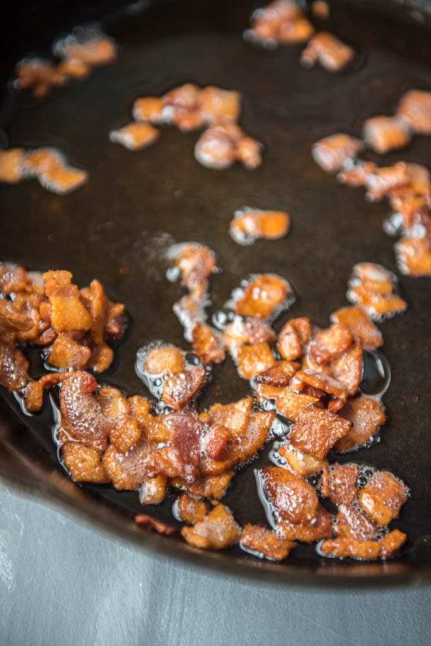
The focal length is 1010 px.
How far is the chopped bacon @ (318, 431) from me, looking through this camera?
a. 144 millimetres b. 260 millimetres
b. 260 millimetres
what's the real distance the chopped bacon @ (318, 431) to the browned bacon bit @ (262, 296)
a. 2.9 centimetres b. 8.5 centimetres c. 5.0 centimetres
c. 5.0 centimetres
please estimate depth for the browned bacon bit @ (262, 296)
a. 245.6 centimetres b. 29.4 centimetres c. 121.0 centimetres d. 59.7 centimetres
b. 29.4 centimetres
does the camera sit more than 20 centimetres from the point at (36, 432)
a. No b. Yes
b. Yes
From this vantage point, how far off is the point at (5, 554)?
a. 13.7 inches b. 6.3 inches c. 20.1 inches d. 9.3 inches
d. 9.3 inches
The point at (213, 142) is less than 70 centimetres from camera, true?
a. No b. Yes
b. Yes
